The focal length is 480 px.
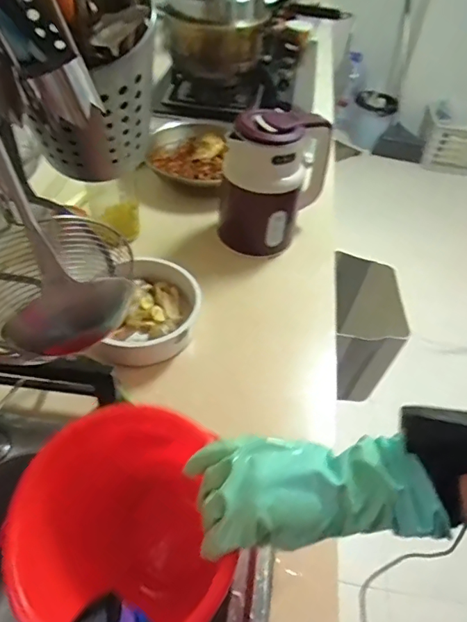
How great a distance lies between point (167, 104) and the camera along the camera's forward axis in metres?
1.463

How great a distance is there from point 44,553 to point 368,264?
32.32 inches

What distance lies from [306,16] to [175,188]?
1262 millimetres

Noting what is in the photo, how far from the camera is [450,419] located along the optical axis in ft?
1.189

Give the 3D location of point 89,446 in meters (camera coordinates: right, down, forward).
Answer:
(-0.140, 0.131, 0.467)

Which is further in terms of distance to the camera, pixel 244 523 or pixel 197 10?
pixel 197 10

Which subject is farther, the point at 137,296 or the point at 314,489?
the point at 137,296

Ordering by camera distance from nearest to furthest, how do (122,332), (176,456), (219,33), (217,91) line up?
(176,456) < (122,332) < (219,33) < (217,91)

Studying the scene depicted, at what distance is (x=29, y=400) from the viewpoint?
67.5 cm

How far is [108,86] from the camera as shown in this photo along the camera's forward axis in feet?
1.090

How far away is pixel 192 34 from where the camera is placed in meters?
1.253

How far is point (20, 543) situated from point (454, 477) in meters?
0.380

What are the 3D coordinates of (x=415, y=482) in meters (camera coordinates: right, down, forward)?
(0.139, 0.131, 0.368)

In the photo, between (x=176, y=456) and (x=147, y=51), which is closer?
(x=147, y=51)

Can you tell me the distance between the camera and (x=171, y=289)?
81.1cm

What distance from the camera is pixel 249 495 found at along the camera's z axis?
1.229 feet

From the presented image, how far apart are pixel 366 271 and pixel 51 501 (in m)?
0.781

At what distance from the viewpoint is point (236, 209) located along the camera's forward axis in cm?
90.0

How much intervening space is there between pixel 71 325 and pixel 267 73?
1.999 metres

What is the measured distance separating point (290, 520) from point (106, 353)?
1.380 ft

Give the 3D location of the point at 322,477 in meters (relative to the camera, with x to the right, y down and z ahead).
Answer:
(0.070, 0.131, 0.380)

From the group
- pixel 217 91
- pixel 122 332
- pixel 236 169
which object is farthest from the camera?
pixel 217 91

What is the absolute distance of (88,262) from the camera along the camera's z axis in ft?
1.268
